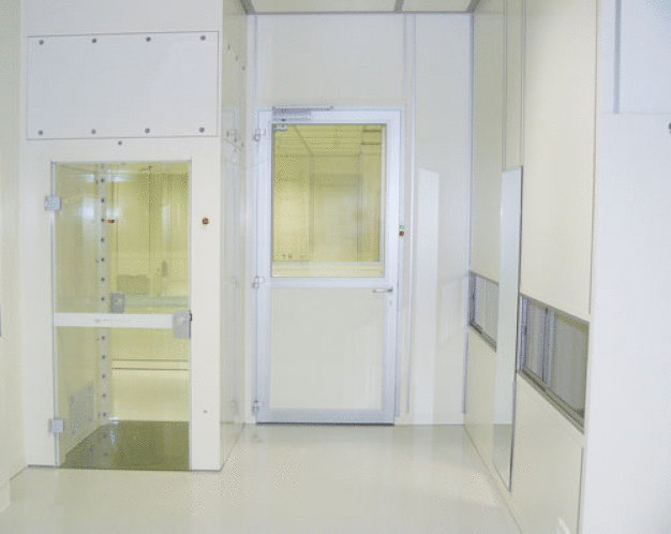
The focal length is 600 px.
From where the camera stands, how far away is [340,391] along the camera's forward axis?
464 centimetres

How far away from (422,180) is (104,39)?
2.41 meters

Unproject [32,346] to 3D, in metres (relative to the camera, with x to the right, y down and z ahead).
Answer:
(-1.90, 0.50, 3.75)

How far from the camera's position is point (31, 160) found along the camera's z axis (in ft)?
12.2

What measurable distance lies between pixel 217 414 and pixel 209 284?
2.66 feet

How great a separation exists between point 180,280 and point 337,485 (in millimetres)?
1605

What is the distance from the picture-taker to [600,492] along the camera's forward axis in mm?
2127

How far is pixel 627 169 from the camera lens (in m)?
2.07

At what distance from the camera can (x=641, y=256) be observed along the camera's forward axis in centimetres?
208

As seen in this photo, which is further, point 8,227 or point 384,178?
point 384,178

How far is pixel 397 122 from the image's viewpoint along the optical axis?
4562mm

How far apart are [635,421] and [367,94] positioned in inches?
126

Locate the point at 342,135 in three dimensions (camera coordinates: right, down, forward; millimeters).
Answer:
(54, -1012, 4602)

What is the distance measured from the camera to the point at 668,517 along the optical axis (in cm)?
210

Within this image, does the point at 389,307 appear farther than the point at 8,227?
Yes

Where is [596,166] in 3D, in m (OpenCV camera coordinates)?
(0.92, -0.35, 2.10)

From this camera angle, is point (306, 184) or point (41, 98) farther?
point (306, 184)

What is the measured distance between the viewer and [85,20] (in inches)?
143

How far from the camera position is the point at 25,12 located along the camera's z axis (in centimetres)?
366

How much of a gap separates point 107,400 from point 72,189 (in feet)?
4.97

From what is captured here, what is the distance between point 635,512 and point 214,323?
2455mm
